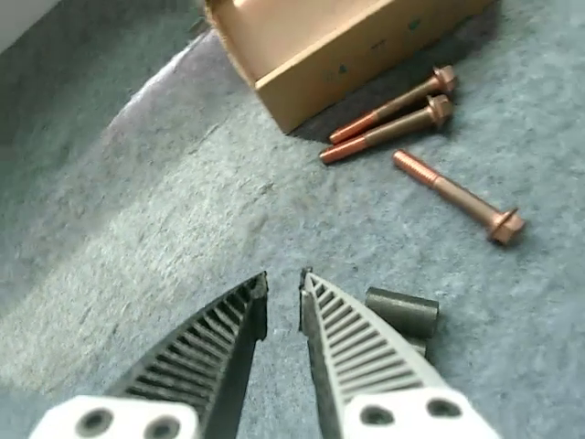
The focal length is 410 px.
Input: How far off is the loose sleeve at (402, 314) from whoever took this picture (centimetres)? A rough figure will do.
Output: ~19 centimetres
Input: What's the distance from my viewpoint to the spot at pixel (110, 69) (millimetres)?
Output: ~333 millimetres
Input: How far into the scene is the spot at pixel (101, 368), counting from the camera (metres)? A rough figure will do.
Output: ~0.26 metres
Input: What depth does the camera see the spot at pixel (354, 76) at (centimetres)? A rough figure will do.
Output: ~24 centimetres
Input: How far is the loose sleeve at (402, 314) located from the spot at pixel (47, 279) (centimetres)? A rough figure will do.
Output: ~24 centimetres
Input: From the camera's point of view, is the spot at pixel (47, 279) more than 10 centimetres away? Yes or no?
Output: Yes
